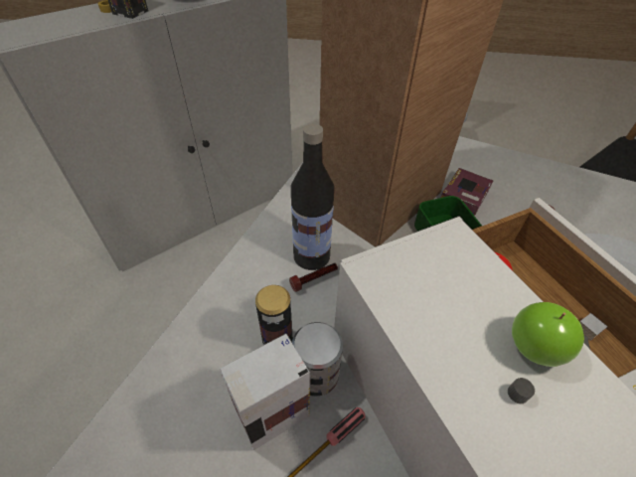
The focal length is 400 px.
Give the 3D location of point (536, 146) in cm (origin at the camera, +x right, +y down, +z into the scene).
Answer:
(126.0, -53.1, 231.8)

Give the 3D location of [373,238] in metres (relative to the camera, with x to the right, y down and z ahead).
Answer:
(0.115, -0.001, 0.837)

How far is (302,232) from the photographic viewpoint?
2.385 feet

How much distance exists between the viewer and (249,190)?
6.067 ft

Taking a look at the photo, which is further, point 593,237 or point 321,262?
point 593,237

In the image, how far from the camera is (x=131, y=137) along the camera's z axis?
1.344 m

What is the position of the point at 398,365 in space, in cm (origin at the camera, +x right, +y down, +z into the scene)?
(9.5, 14.9, 47.2)

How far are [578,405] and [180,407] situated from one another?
0.535 metres

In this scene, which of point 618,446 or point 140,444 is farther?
point 140,444

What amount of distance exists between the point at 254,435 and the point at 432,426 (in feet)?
0.799

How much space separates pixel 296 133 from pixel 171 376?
6.257ft

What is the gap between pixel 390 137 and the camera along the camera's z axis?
656 mm

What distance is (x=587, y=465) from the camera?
388mm

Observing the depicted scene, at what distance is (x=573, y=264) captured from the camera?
24.31 inches

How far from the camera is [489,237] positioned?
659 millimetres

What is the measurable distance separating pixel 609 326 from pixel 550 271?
113mm

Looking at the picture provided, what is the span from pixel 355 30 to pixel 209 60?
3.010 ft

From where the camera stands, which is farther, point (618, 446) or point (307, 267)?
point (307, 267)

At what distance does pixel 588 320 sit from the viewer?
0.589 metres

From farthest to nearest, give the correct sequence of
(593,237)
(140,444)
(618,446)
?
(593,237), (140,444), (618,446)

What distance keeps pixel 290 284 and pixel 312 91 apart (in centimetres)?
220.0

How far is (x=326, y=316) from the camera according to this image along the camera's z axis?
736mm

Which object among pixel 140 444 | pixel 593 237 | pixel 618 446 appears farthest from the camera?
pixel 593 237
